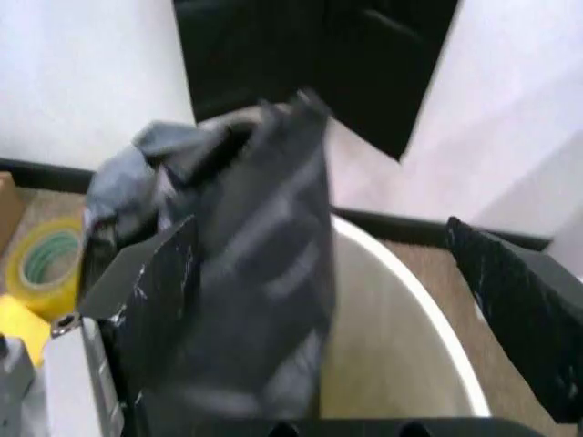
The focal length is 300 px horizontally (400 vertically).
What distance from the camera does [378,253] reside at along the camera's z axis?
0.820ft

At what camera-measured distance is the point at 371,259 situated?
0.253 m

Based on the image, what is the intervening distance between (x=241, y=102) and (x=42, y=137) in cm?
38.7

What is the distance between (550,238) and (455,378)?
48.4 centimetres

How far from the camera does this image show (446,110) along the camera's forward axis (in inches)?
15.97

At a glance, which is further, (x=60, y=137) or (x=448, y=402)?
(x=60, y=137)

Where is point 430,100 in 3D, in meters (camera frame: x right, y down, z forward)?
(0.193, -0.123, 0.399)

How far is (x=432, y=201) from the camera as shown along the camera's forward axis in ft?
1.662

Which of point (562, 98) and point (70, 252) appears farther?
point (70, 252)

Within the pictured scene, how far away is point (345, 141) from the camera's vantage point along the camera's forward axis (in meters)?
0.453

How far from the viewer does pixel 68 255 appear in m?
0.508

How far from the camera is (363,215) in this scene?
545mm

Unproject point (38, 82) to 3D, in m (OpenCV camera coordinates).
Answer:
(-0.379, -0.159, 0.446)

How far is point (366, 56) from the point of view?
0.335 metres

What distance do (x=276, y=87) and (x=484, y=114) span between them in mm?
286

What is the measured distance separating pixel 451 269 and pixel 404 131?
0.304 m

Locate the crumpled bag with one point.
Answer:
(245, 265)

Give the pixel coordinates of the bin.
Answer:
(401, 337)

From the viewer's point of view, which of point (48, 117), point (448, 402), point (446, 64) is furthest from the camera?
point (48, 117)
